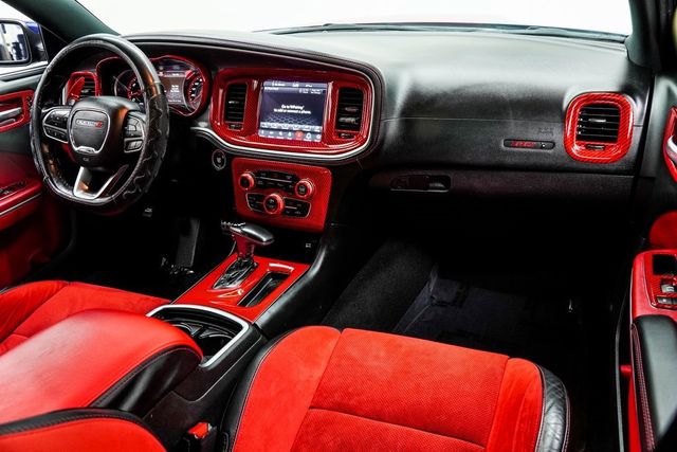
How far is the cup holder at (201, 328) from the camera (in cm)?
96.0
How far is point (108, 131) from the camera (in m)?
1.115
